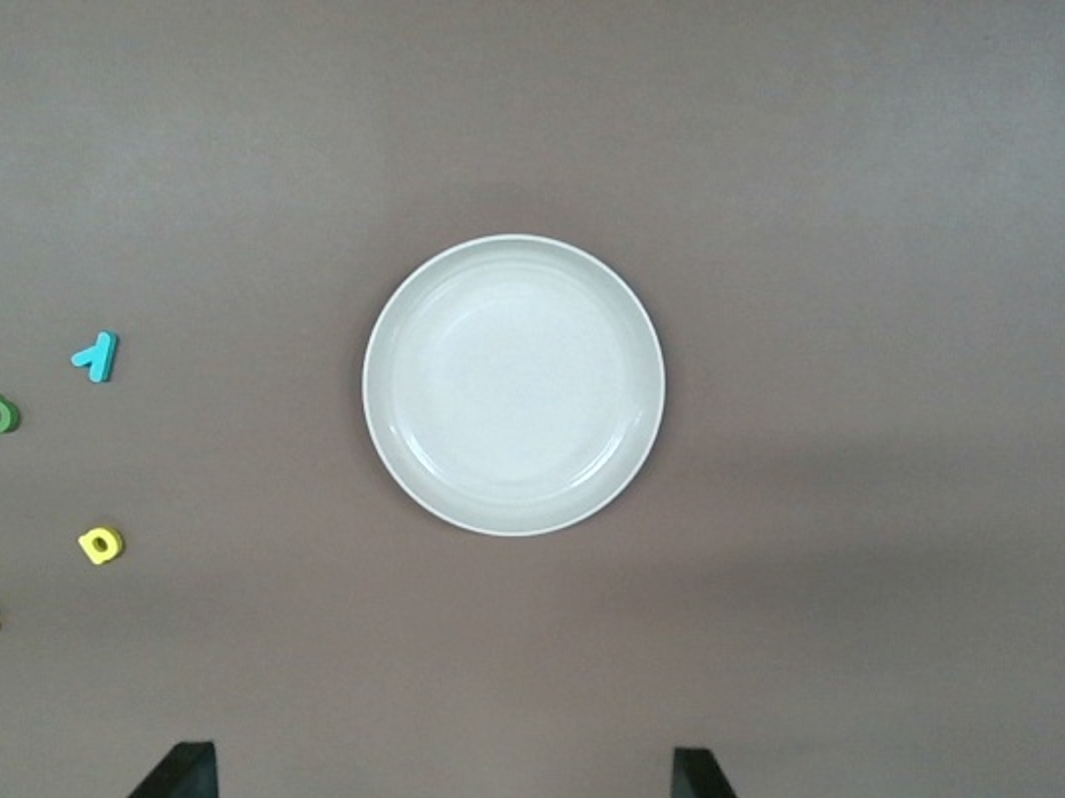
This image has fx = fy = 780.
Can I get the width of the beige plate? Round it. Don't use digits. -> twenty centimetres
